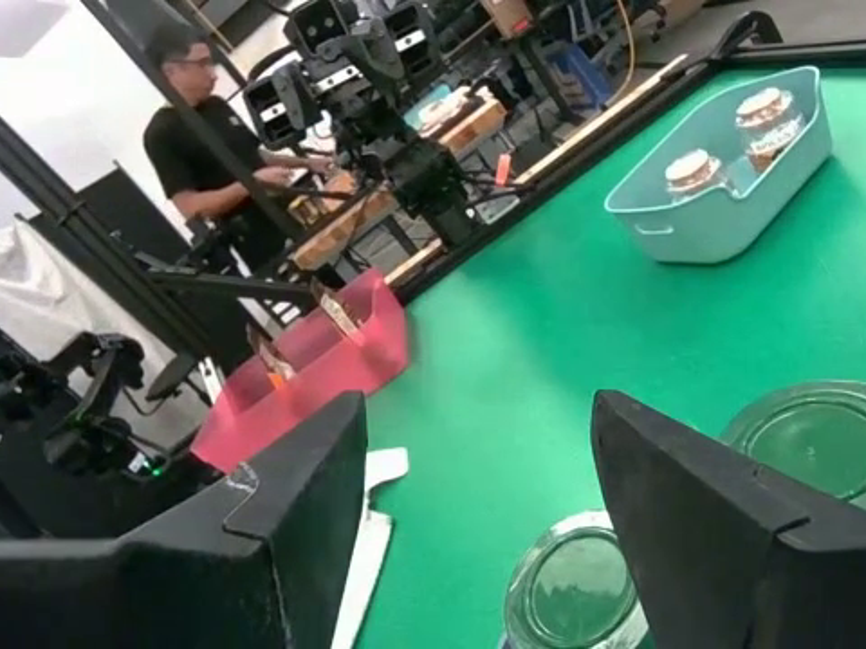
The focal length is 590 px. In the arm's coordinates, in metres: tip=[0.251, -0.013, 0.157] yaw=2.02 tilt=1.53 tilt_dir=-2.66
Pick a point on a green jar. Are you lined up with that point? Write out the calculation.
Green jar: pixel (834, 431)
Going straight down, the gripper lands: below the picture
Offset right in the picture ≈ 0.054 m
Offset up in the picture ≈ 0.017 m
Picture right, in the arm's axes = (cos(yaw), sin(yaw)) = (cos(2.02), sin(2.02)) = (-0.434, 0.901)
Picture up, in the arm's axes = (-sin(yaw), cos(yaw)) = (-0.901, -0.434)
Move = offset right · picture right + offset up · picture up = 0.054 · (-0.434, 0.901) + 0.017 · (-0.901, -0.434) = (-0.039, 0.041) m
New position = tip + move = (0.251, -0.013) + (-0.039, 0.041) = (0.212, 0.028) m
Length of the move = √((-0.039)² + 0.041²) = 0.057 m
Lined up (within 0.02 m)? 0.057 ≥ 0.02, so no
